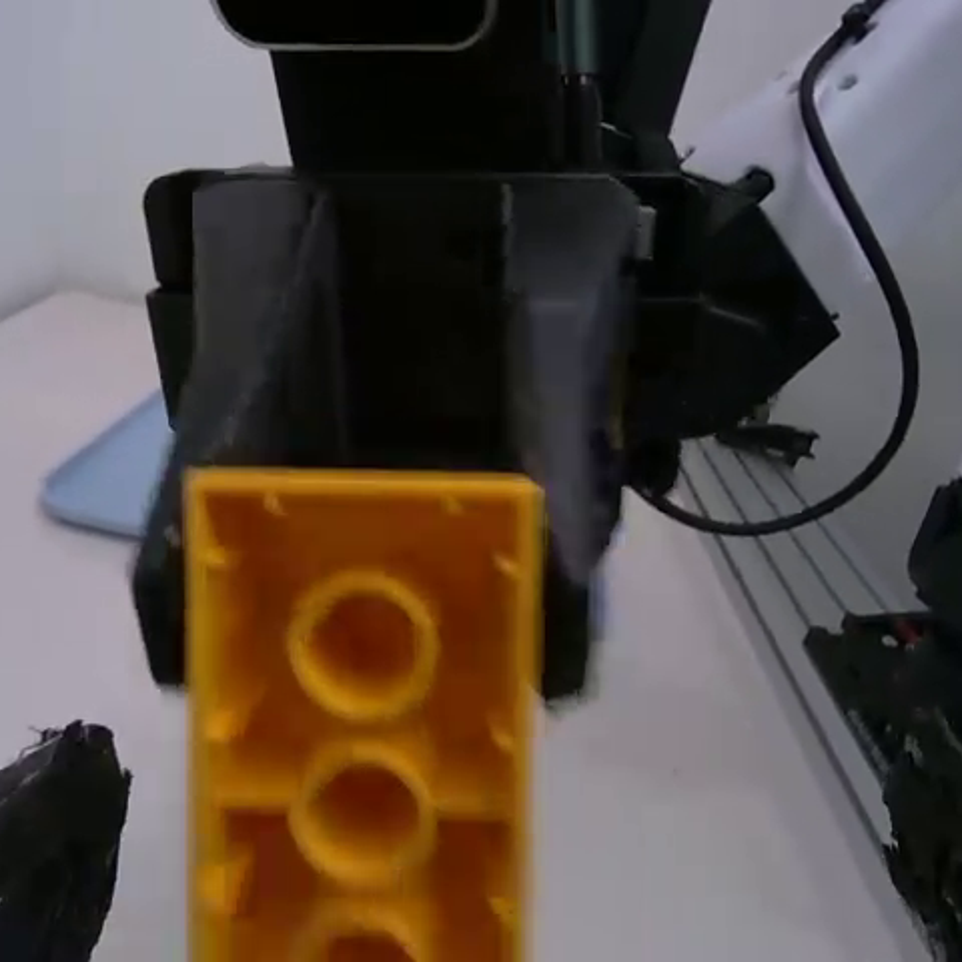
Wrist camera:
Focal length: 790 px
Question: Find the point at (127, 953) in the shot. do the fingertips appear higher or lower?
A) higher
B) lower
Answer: A

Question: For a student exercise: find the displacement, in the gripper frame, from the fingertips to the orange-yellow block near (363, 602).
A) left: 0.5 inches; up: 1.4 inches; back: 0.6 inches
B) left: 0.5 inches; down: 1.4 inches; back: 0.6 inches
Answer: A

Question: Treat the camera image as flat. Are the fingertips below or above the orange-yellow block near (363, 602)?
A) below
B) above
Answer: A

